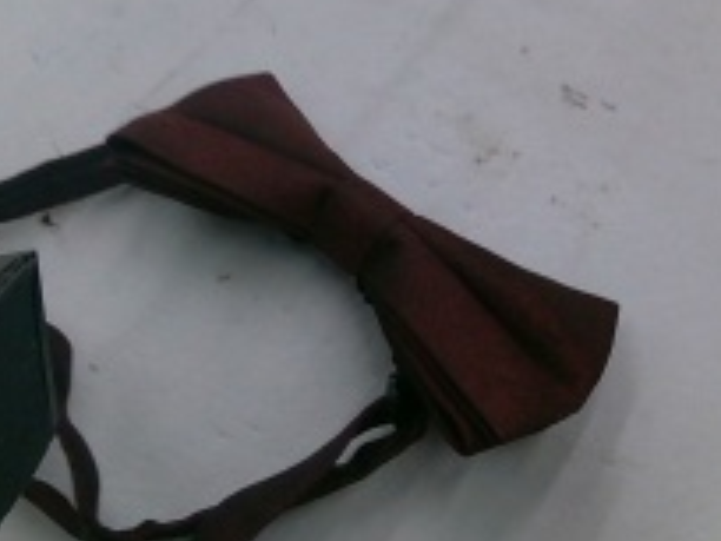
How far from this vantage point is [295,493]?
0.16 metres

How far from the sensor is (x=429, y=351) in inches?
6.29

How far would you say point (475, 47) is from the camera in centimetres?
22.4

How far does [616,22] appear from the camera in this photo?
0.749 ft

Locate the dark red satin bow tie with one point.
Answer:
[376, 252]

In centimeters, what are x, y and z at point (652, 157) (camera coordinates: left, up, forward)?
(-7.7, 3.0, 20.6)

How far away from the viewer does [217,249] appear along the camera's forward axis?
19.3cm

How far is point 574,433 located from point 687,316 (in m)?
0.04

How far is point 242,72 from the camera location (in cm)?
21.9

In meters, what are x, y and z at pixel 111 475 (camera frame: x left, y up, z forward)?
(0.055, -0.045, 0.167)

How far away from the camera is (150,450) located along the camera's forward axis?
0.17 meters

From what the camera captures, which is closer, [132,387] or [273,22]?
[132,387]

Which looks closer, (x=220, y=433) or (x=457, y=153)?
(x=220, y=433)

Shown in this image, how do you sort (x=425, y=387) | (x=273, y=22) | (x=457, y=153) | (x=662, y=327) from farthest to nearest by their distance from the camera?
1. (x=273, y=22)
2. (x=457, y=153)
3. (x=662, y=327)
4. (x=425, y=387)

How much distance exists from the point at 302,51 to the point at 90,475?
0.425 ft

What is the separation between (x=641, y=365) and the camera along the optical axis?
0.589ft

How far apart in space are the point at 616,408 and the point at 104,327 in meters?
0.12

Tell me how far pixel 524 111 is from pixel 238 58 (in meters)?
0.08
